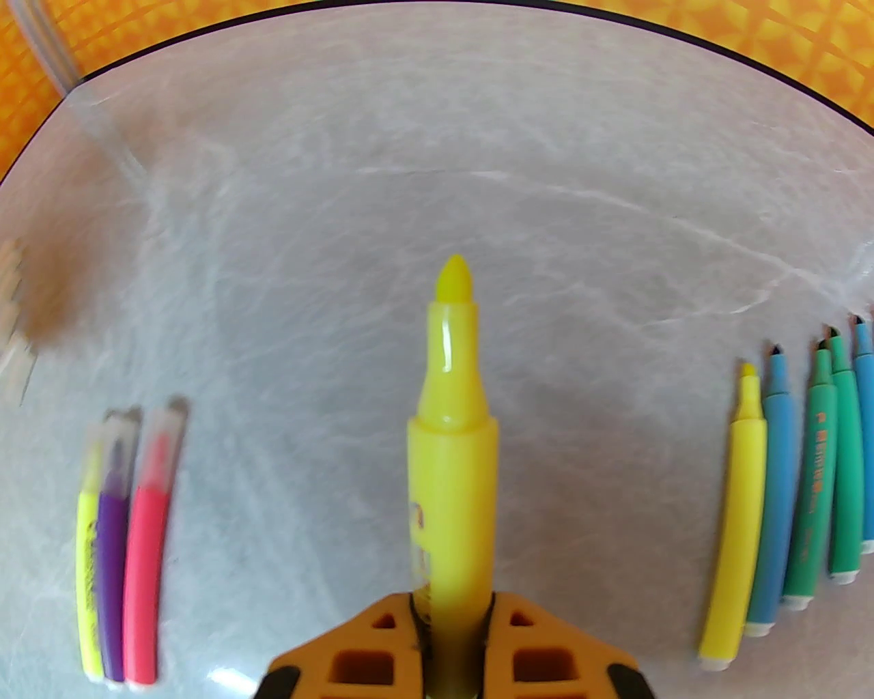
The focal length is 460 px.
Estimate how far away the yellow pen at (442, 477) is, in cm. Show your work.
Actual span ~ 1.5 cm
Edges: (408, 477), (496, 477)
Span in the image = 496 - 408 = 88 px
Distance = focal length * actual span / span in the image = 460 * 1.5 / 88 = 7.8 cm
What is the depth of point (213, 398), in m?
0.179
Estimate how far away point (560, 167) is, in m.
0.207
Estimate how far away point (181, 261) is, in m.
0.207
